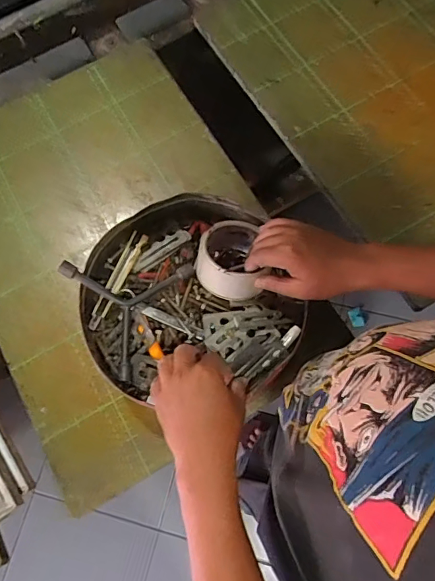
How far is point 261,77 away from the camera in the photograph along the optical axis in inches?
28.54

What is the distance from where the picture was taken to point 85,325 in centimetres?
55.6

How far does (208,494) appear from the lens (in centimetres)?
40.0

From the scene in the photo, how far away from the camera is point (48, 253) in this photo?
2.101 feet

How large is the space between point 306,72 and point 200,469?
0.604m

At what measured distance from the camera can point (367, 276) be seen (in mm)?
479

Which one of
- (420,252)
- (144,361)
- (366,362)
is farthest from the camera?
(144,361)

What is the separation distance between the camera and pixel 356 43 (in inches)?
28.60

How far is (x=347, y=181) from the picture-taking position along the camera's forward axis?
0.644m

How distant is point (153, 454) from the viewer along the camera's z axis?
0.551 metres

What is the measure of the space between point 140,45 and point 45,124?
0.651 ft

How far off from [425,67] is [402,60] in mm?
35

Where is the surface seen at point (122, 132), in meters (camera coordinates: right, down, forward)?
(-0.145, -0.240, 0.700)

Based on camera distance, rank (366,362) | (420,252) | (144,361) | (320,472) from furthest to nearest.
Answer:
(144,361), (420,252), (366,362), (320,472)

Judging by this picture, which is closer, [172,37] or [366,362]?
[366,362]

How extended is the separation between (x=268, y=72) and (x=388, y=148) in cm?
22.5

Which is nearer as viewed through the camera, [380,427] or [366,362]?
[380,427]

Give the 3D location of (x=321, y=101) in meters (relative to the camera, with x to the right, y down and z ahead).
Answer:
(0.157, -0.283, 0.692)

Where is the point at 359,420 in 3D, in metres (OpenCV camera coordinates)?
(0.105, 0.096, 0.341)

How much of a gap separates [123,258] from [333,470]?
371 millimetres

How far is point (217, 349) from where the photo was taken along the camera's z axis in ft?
1.732

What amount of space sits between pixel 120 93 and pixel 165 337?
0.406 meters

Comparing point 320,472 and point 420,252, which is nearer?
point 320,472
